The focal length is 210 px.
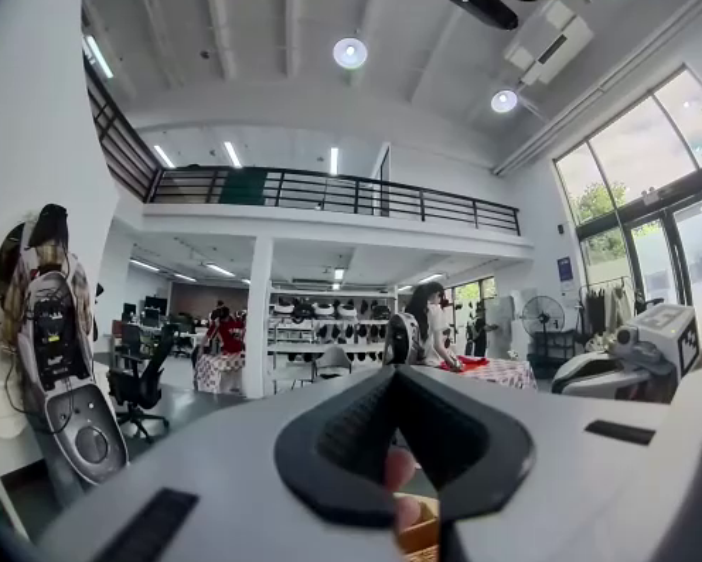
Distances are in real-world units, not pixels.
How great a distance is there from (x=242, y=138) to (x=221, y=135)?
0.610 m

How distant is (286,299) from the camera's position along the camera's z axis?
11.523ft

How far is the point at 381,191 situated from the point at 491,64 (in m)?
3.544

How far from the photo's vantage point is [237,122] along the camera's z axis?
11.680ft

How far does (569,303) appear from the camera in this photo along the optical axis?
2.878 m

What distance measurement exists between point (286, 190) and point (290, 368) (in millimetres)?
3002

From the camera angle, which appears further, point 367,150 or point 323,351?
point 367,150

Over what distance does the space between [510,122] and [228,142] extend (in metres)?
7.449

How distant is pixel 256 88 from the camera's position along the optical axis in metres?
3.509

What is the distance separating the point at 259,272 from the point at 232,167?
209.9 centimetres

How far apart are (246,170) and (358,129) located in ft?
7.740

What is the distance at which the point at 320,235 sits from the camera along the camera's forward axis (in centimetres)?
324.0

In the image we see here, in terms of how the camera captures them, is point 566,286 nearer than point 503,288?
Yes

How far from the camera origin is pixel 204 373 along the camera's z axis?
3098 millimetres

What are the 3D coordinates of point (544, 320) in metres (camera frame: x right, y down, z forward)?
(3.779, 0.926, 3.225)

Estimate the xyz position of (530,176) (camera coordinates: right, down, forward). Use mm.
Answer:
(4178, -2427, 3567)

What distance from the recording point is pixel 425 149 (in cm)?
396.0

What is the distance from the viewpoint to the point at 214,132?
450.7 cm

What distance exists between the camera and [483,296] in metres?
5.625

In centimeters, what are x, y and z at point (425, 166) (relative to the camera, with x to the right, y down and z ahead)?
(157.3, -250.9, 404.6)

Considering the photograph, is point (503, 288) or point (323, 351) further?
point (503, 288)
